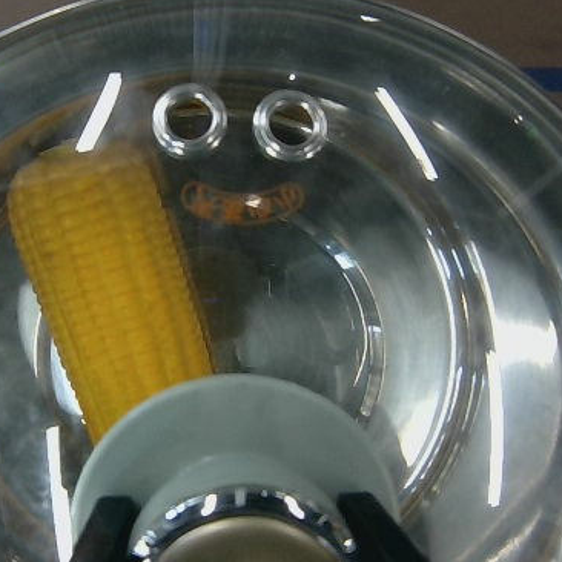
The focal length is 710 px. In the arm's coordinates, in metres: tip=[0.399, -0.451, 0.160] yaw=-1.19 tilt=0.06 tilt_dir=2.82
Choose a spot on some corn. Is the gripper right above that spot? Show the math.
Corn: pixel (89, 220)
Where the gripper would land: (222, 372)
Offset right in the image: about -0.041 m
Offset up in the image: about 0.065 m
Image right, in the arm's axes = (cos(yaw), sin(yaw)) = (cos(-1.19), sin(-1.19)) = (0.372, -0.928)
Image up, in the arm's axes = (-sin(yaw), cos(yaw)) = (0.928, 0.372)
Move = offset right * image right + offset up * image up = -0.041 * (0.372, -0.928) + 0.065 * (0.928, 0.372) = (0.045, 0.062) m
New position = tip + move = (0.399, -0.451) + (0.045, 0.062) = (0.444, -0.389) m
Distance to move = sqrt(0.045^2 + 0.062^2) = 0.077 m
Lined up (within 0.02 m)? 0.077 >= 0.02, so no
